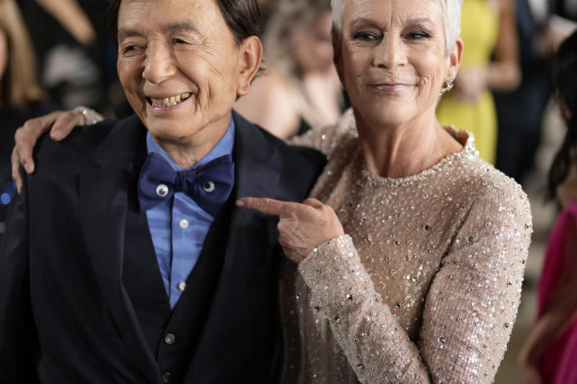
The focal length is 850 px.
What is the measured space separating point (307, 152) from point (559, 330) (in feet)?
3.82

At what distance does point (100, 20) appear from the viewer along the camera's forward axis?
5.67 feet

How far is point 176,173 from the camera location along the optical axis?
164 centimetres

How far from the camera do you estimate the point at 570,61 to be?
2.30m

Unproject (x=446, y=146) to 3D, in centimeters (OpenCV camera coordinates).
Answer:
(33, -9, 177)

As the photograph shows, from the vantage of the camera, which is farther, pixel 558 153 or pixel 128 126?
pixel 558 153

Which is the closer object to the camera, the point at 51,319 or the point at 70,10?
the point at 51,319

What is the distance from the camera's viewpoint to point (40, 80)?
160 inches

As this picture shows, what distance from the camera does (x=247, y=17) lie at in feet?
5.45

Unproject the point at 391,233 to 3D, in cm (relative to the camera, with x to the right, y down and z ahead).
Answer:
(20, 8, 169)

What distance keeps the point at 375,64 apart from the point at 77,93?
2.96 metres

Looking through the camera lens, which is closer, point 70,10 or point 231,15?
point 231,15

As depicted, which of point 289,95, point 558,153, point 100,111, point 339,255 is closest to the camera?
point 339,255

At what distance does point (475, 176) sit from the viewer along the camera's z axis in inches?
65.3

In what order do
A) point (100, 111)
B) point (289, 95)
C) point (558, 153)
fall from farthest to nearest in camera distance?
point (100, 111) > point (289, 95) > point (558, 153)

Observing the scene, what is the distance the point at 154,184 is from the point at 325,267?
367mm

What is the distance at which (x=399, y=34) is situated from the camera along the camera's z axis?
1619mm

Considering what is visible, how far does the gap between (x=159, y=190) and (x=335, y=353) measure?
1.56ft

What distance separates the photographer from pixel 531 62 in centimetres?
530

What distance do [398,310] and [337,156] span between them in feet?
1.37

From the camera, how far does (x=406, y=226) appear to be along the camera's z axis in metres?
1.68

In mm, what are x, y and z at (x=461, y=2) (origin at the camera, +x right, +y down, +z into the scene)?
(348, -382, 1703)

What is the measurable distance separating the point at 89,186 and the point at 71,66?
9.12 ft
